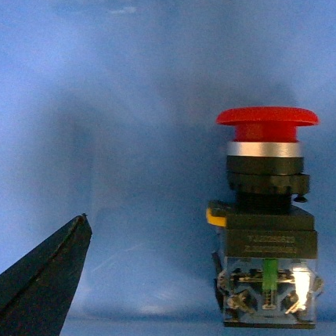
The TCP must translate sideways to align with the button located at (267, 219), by 1.9 centimeters right.
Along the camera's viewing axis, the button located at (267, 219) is 10.3 centimeters out.
